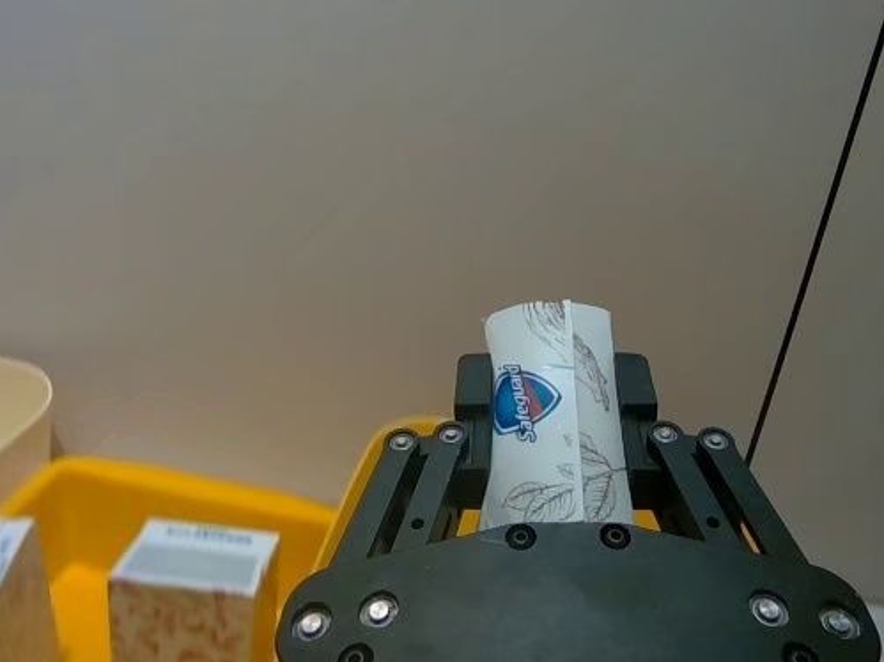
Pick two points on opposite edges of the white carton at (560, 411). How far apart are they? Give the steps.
Actual span ≈ 2.7 cm
Edge pixels: (494, 415), (616, 409)
Span in the image = √((616 - 494)² + (415 - 409)²) = 122 px
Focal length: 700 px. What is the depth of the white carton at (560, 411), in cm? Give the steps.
Distance = focal length · actual span / span in the image = 700 · 2.7 / 122 = 15.5 cm
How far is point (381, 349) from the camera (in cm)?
43.7
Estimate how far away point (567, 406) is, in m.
0.15
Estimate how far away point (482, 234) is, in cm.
40.6
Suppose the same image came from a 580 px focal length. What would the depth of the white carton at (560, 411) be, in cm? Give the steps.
Distance = focal length · actual span / span in the image = 580 · 2.7 / 122 = 12.8 cm
